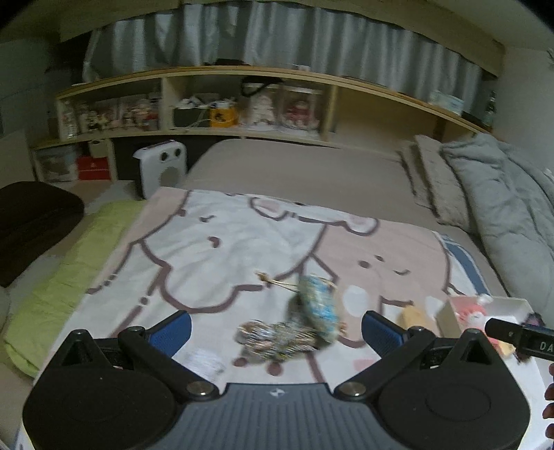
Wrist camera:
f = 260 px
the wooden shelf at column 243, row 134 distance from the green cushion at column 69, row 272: 832 mm
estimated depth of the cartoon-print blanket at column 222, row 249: 447 mm
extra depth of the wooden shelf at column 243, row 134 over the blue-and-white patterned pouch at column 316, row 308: 704 mm
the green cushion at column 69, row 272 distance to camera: 499 mm
